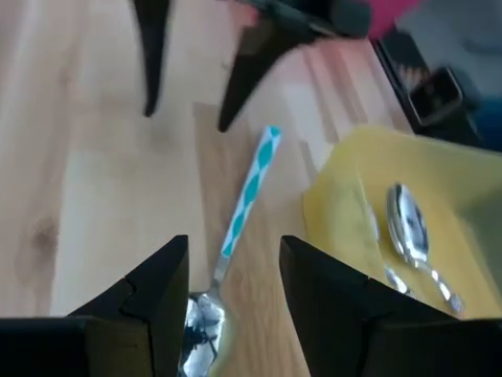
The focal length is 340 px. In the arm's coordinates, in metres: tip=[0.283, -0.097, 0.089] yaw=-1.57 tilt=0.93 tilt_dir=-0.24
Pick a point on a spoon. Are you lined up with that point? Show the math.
Spoon: pixel (408, 234)
Going straight down, the gripper lands at: (171, 312)
Error right in the picture ≈ 0.170 m
Error up in the picture ≈ 0.061 m
Picture right, in the arm's axes = (cos(yaw), sin(yaw)) = (cos(-1.57), sin(-1.57)) = (0.001, -1.000)
Picture up, in the arm's axes = (-sin(yaw), cos(yaw)) = (1.000, 0.001)
Move = error right × picture right + error up × picture up = 0.170 × (0.001, -1.000) + 0.061 × (1.000, 0.001) = (0.061, -0.170) m
Goal = tip + move = (0.283, -0.097) + (0.061, -0.170) = (0.344, -0.267) m
Length of the move = √(0.061² + (-0.170)²) = 0.181 m
Lined up (within 0.02 m)? 0.181 ≥ 0.02, so no
